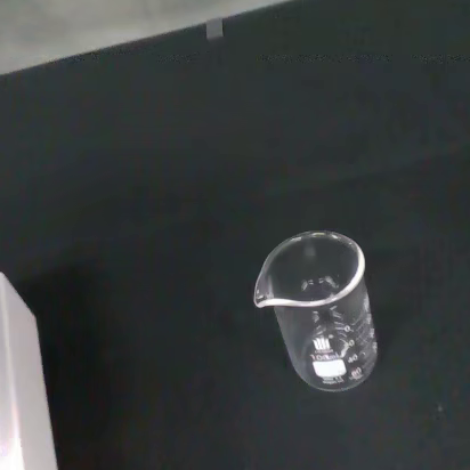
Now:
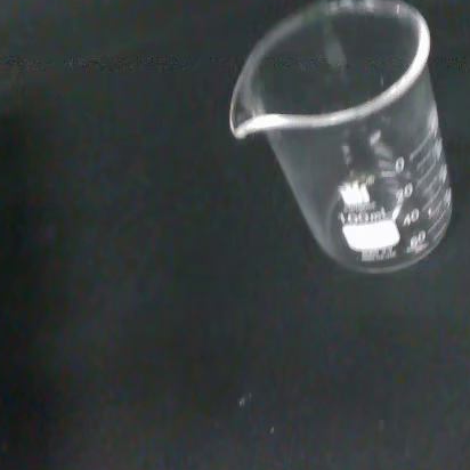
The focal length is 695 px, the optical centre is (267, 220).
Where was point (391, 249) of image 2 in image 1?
[341, 377]
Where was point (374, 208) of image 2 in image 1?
[332, 352]
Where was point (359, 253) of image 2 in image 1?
[321, 379]
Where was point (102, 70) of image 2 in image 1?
[143, 237]
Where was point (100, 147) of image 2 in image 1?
[145, 294]
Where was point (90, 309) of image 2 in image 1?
[142, 407]
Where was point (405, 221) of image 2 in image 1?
[349, 360]
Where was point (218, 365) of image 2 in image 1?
[230, 447]
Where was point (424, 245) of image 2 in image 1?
[361, 376]
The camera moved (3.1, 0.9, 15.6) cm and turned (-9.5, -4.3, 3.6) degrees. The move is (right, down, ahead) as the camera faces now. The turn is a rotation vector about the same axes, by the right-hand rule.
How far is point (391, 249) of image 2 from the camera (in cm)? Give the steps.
In image 1: (341, 377)
Lens distortion: small
Corrected for the turn = (341, 377) rotated by (9.5, 4.3, -3.6) degrees = (398, 254)
Disparity in x = 398 - 391 = 7 px, too small to triangulate
Estimated depth: about 22.8 cm
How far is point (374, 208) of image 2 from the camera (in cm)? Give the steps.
In image 1: (332, 352)
Lens distortion: small
Corrected for the turn = (332, 352) rotated by (9.5, 4.3, -3.6) degrees = (388, 230)
Disparity in y = 230 - 208 = 22 px
Pixels from centre = 230 - 220 = 10 px
Depth = (focal length * move down - pixels from centre * move ahead) / disparity = (695 * 0.9 - 10 * 15.6) / 22 = (625.5 - 156) / 22 = 469.5 / 22 = 21.3 cm
